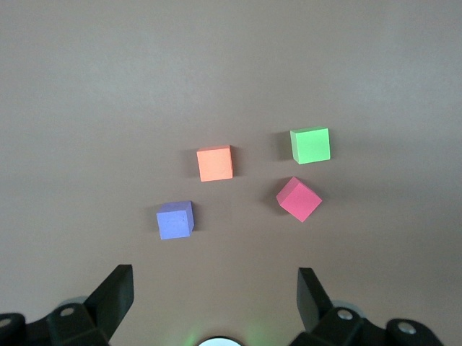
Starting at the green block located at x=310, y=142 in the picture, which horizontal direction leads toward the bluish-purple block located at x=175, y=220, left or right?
left

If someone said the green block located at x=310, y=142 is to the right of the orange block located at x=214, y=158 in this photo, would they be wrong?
no

